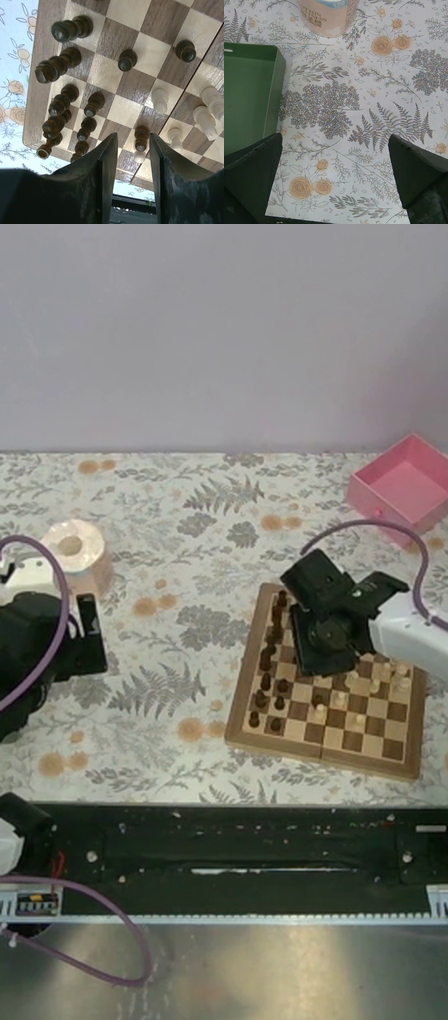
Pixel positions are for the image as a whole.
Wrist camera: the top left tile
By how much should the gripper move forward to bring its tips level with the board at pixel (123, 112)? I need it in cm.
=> 4.4 cm
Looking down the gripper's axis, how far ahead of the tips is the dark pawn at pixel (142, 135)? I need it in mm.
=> 25 mm
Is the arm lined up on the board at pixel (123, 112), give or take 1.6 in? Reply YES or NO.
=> YES
